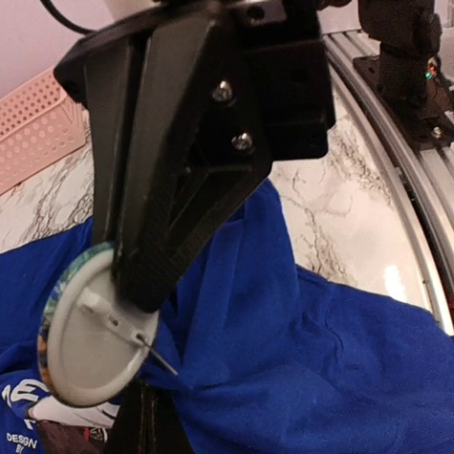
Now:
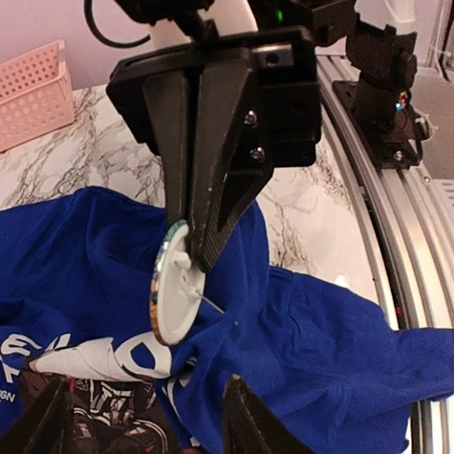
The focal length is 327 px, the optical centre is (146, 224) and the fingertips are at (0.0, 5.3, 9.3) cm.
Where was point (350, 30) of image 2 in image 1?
out of view
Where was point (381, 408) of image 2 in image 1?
[437, 441]
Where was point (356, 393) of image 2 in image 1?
[405, 428]
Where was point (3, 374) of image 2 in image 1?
[22, 420]
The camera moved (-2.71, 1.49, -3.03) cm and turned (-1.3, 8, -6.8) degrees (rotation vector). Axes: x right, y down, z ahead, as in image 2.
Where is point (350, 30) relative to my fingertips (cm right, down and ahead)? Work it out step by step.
Match in image 1: out of view, so can't triangulate
Depth ≈ 18.4 cm
Right of the camera ≈ 15.5 cm
Down from the camera ≈ -14.8 cm
From the fingertips = (right, down, depth) - fingertips = (15.5, -14.8, 18.4) - (0.0, 5.3, 9.3) = (15.5, -20.1, 9.1) cm
If I closed now, would that point be between the fingertips? no
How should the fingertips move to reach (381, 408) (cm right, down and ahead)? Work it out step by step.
Match in image 1: (437, 441)
Lens distortion: too large to triangulate
Depth ≈ 14.6 cm
Right of the camera ≈ 14.9 cm
Down from the camera ≈ 11.6 cm
From the fingertips = (right, down, depth) - fingertips = (14.9, 11.6, 14.6) - (0.0, 5.3, 9.3) = (14.9, 6.3, 5.3) cm
If I closed now, would that point be between the fingertips? no
